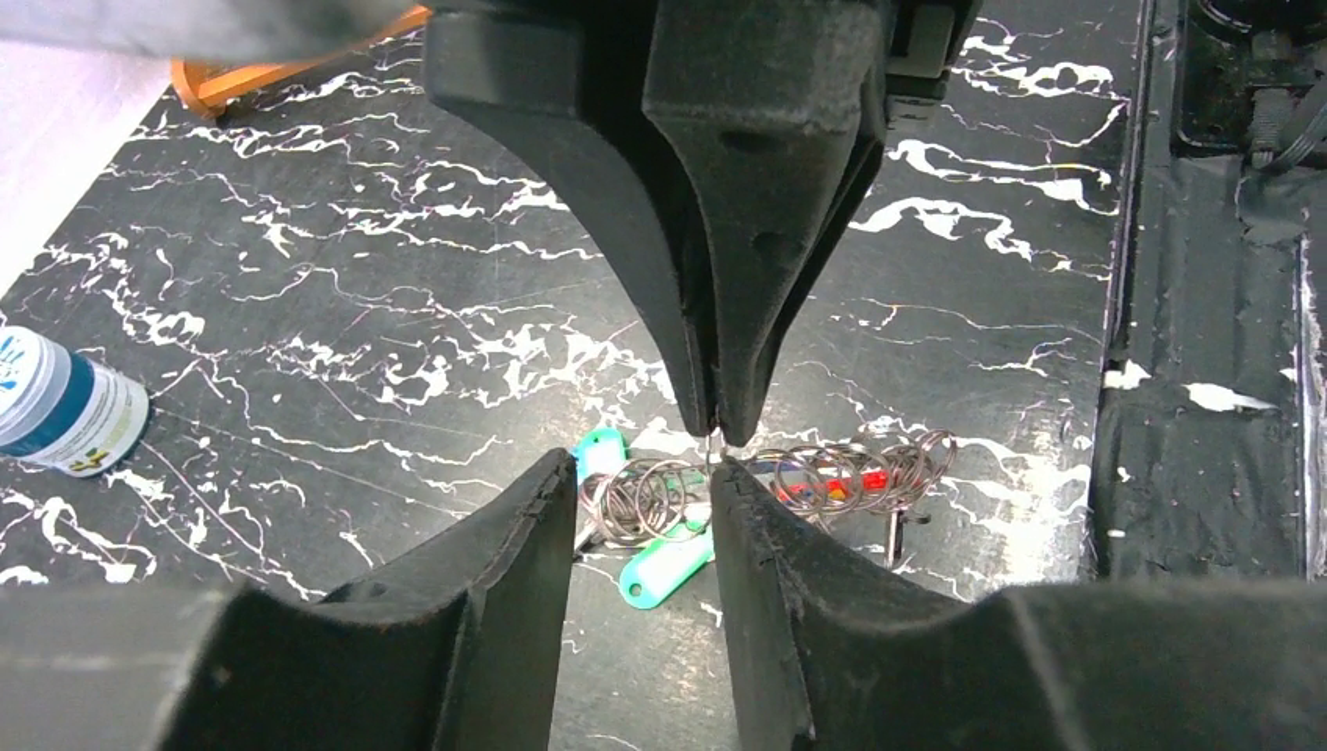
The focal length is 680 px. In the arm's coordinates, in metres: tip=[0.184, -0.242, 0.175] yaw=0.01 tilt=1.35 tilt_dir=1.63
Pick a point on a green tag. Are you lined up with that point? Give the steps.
Green tag: pixel (670, 559)
Where the gripper would land, going straight down: (723, 590)
Error right in the picture ≈ -0.023 m
Error up in the picture ≈ 0.013 m
Picture right, in the arm's axes = (cos(yaw), sin(yaw)) = (cos(0.01), sin(0.01)) = (1.000, 0.010)
Picture up, in the arm's axes = (-sin(yaw), cos(yaw)) = (-0.010, 1.000)
Move = error right × picture right + error up × picture up = -0.023 × (1.000, 0.010) + 0.013 × (-0.010, 1.000) = (-0.023, 0.013) m
Goal = tip + move = (0.184, -0.242) + (-0.023, 0.013) = (0.161, -0.229) m
Length of the move = √((-0.023)² + 0.013²) = 0.026 m
Lined up (within 0.02 m)? 0.026 ≥ 0.02, so no
